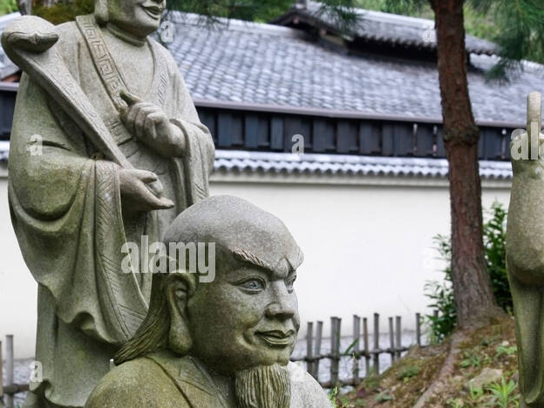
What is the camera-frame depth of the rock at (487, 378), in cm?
992.2
